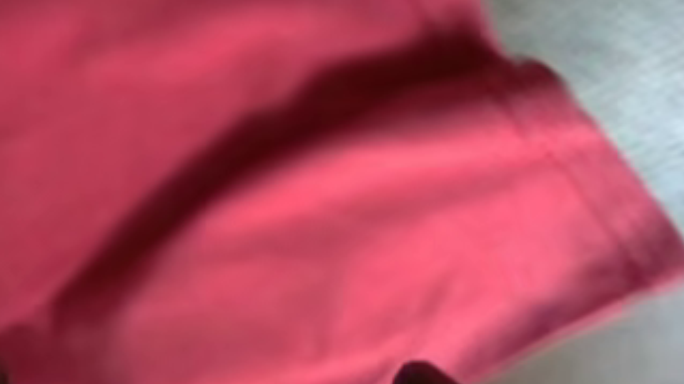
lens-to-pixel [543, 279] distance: 9.3 inches
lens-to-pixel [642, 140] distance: 8.7 inches
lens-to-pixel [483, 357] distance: 9.8 inches
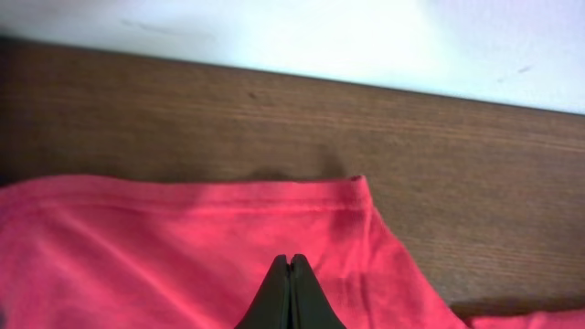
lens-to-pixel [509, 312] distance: 6.3 inches
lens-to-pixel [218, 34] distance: 5.6 inches
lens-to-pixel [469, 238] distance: 6.5 inches
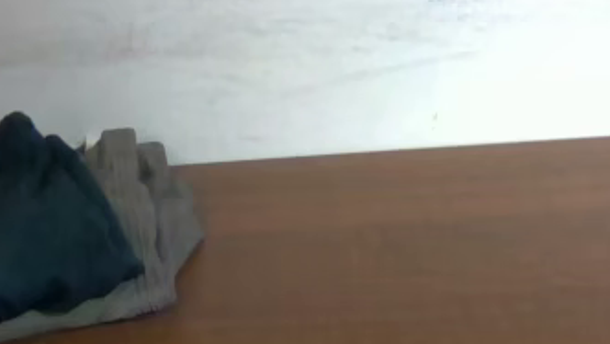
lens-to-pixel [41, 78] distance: 23.1 inches
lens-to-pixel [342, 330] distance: 14.7 inches
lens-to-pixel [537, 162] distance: 22.9 inches
